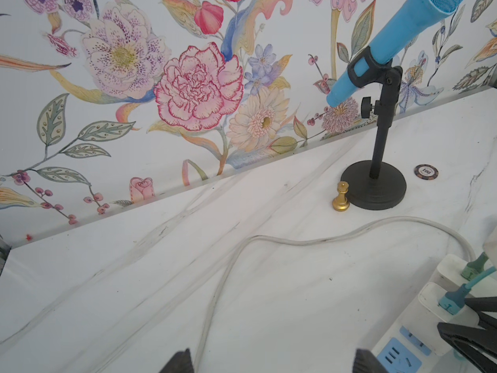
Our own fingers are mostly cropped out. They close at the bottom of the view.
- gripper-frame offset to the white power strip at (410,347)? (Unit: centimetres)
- The gripper should go 14.5 centimetres to the right, 15.7 centimetres down and 13.0 centimetres forward.
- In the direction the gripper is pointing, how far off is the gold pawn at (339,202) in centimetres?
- Around 34.7 centimetres to go.
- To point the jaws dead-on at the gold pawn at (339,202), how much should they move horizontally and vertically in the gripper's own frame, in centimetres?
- The alignment correction needed for the gold pawn at (339,202) in the gripper's frame is 11.0 centimetres to the right and 9.7 centimetres down.
